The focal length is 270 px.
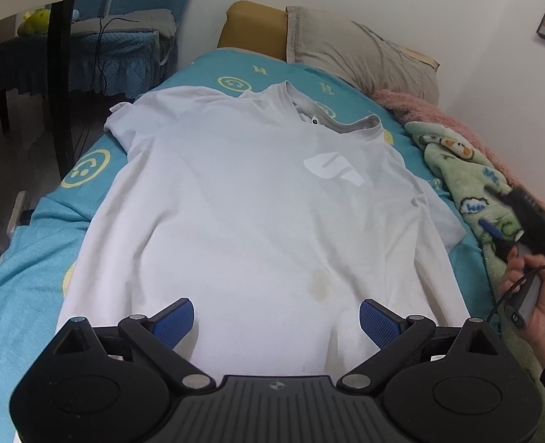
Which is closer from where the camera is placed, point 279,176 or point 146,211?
point 146,211

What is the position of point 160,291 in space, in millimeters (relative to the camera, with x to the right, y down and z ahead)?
(-80, 49, 178)

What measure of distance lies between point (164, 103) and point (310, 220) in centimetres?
27.1

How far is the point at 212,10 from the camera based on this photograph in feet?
2.824

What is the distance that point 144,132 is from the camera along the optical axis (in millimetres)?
291

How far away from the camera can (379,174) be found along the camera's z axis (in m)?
0.373

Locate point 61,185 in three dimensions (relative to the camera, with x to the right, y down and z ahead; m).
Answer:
(-0.248, -0.046, 0.248)

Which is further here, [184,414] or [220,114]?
[220,114]

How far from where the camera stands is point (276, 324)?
0.619 ft

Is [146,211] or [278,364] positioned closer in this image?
[278,364]

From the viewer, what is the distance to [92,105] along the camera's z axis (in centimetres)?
85.3

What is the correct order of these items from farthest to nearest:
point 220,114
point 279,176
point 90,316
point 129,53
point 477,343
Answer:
1. point 129,53
2. point 220,114
3. point 279,176
4. point 90,316
5. point 477,343

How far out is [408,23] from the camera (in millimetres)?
827

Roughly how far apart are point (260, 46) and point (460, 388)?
41.18 inches

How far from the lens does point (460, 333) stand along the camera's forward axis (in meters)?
0.073

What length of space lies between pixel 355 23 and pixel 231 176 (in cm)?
93.1

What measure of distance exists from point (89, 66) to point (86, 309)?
34.40 inches

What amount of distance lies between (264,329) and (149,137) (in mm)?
243

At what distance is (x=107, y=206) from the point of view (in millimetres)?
185

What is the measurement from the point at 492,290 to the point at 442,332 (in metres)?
0.461

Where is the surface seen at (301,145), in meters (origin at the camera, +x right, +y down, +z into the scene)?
(0.042, -0.113, 0.393)

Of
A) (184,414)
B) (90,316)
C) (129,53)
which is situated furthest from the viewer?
(129,53)

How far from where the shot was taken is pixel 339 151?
402mm
